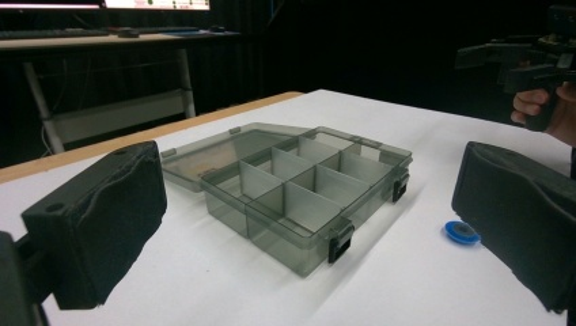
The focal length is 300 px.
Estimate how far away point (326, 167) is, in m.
0.295
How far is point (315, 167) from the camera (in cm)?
30.1
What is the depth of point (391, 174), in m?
0.289
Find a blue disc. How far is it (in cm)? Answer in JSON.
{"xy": [461, 232], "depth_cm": 26.2}
